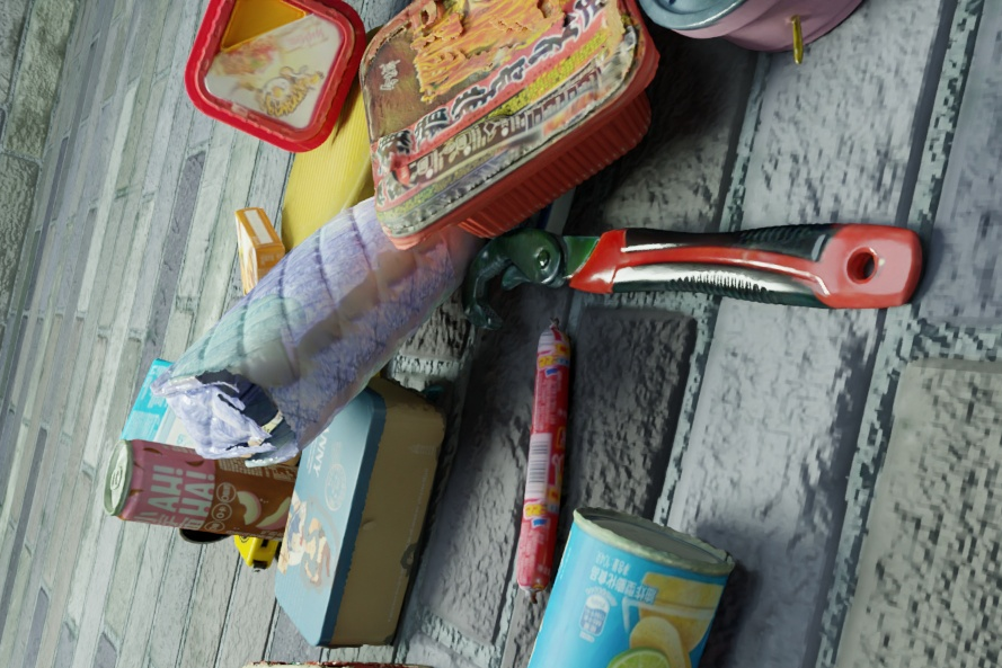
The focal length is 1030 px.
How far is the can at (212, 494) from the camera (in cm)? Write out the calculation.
Edge pixels: (105, 477), (291, 502)
Physical size ≈ 13.5 cm
Apparent size = √((291 - 105)² + (502 - 477)²) = 188 px
Depth = focal length · physical size / apparent size = 1030 · 13.5 / 188 = 74.0 cm
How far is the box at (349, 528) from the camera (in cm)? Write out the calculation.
Edge pixels: (387, 379), (327, 646)
Physical size ≈ 17.6 cm
Apparent size = √((387 - 327)² + (646 - 379)²) = 274 px
Depth = focal length · physical size / apparent size = 1030 · 17.6 / 274 = 66.2 cm
